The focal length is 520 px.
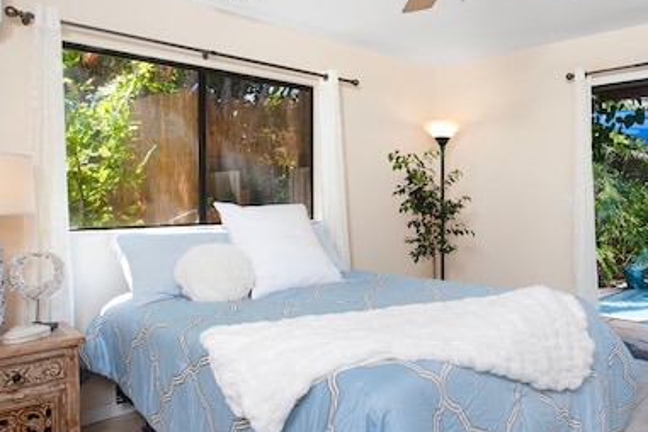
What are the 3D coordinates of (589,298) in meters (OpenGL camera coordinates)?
(1.83, -0.57, -3.39)

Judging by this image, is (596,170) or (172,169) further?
(596,170)

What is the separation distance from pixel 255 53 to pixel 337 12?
0.61 metres

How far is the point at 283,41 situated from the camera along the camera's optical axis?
12.1ft

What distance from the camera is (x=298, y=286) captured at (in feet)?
9.38

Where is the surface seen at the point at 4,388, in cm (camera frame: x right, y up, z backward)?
(-120, -66, -225)

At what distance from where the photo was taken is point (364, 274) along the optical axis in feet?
10.8

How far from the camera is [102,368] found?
103 inches

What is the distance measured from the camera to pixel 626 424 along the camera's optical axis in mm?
2354

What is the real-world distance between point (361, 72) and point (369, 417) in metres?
3.27

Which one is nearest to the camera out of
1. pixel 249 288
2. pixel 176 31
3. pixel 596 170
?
pixel 249 288

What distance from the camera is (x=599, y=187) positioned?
5672 mm

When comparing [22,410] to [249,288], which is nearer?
[22,410]

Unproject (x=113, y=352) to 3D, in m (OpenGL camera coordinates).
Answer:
(-0.94, -0.62, -2.58)

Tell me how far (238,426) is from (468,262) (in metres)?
3.12

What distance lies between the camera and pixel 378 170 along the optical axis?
167 inches

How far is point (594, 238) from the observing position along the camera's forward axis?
347 centimetres

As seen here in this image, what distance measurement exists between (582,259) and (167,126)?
2862 millimetres

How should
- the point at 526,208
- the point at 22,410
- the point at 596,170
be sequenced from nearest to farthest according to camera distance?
the point at 22,410, the point at 526,208, the point at 596,170

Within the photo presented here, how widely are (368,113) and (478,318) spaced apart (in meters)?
2.65

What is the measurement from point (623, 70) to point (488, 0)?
116 centimetres

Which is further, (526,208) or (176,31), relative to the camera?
(526,208)

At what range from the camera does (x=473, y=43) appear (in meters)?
3.87
